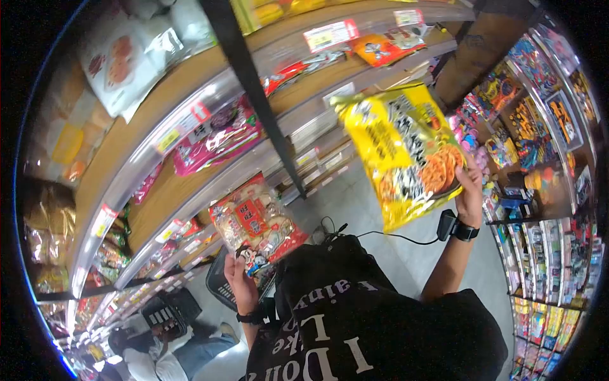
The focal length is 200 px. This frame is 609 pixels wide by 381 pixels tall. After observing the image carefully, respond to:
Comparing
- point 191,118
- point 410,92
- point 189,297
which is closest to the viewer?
point 191,118

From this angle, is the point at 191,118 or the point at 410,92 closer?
the point at 191,118

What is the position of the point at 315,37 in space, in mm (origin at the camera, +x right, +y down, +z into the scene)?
(6, -238, 226)

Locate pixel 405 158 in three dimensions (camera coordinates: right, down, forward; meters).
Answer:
(0.156, -0.059, 0.297)

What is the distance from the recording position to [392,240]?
1.51m

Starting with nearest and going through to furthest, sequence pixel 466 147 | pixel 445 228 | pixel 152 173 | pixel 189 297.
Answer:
pixel 445 228 < pixel 152 173 < pixel 466 147 < pixel 189 297

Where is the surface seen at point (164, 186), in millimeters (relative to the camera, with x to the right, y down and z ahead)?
(-417, -23, 437)

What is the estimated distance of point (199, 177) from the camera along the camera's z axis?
43.0cm

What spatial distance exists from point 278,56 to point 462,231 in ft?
1.76

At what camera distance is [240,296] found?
1.254 ft

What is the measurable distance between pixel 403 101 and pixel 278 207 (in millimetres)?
354

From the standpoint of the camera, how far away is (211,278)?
3.304ft

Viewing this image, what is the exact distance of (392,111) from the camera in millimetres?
301

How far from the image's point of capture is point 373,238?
4.929ft

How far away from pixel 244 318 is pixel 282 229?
24.6 cm

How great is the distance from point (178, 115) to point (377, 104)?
31.9 centimetres

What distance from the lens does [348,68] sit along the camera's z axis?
1.383ft

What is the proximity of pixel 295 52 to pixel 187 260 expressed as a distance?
1.09 metres

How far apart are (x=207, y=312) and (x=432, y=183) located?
2.02m

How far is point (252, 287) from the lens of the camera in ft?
1.35

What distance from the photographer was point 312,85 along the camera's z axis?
42.6 cm

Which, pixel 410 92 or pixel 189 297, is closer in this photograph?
pixel 410 92
